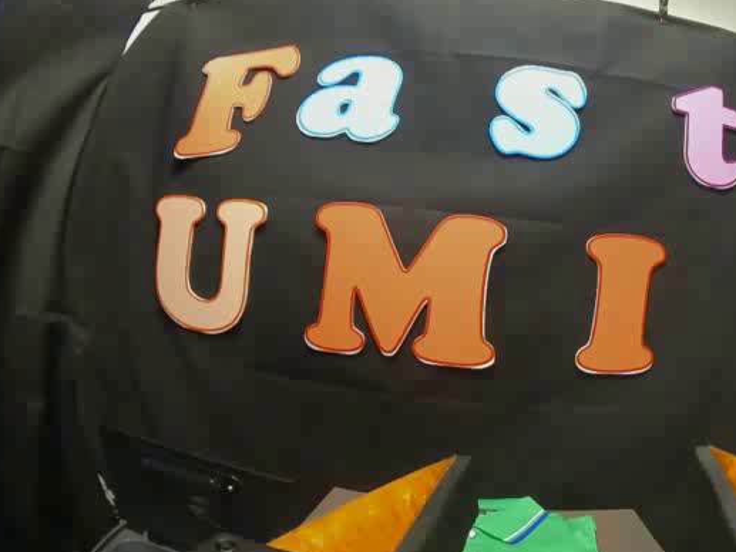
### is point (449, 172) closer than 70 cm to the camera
No.

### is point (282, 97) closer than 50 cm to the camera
No.

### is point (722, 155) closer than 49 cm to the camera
No.

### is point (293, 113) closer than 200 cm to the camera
Yes.

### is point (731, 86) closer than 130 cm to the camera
Yes.

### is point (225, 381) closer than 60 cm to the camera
No.

